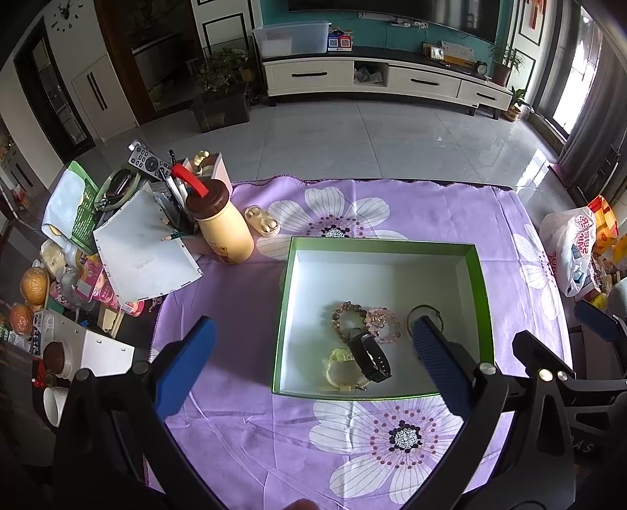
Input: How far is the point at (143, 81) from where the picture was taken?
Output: The depth is 1.65 metres.
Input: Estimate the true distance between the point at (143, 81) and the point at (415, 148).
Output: It's about 2.80 metres.
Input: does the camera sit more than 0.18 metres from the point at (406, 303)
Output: yes
